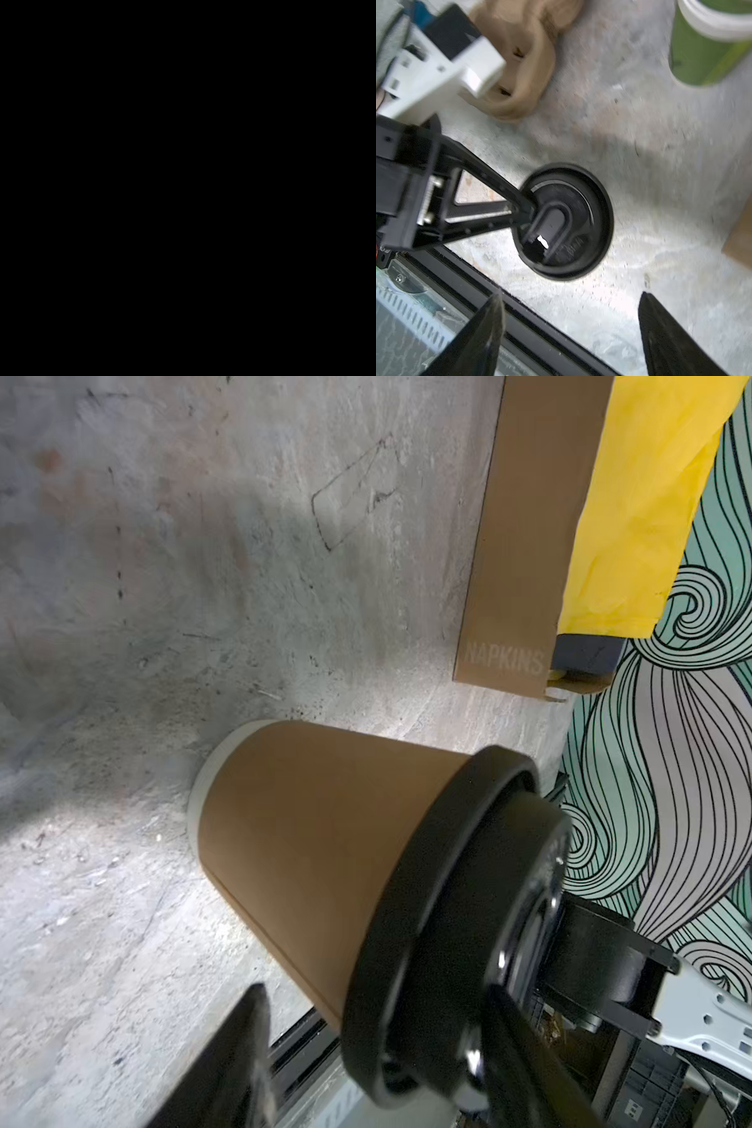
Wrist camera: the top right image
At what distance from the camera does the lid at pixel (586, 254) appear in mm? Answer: 157 mm
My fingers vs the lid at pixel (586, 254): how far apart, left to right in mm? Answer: Right by 14 mm
